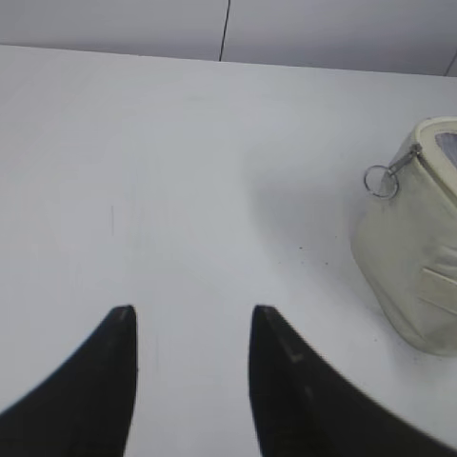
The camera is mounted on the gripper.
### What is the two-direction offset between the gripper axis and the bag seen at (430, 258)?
right 7.1 in, down 3.2 in

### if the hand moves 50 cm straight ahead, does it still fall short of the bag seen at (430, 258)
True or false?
false

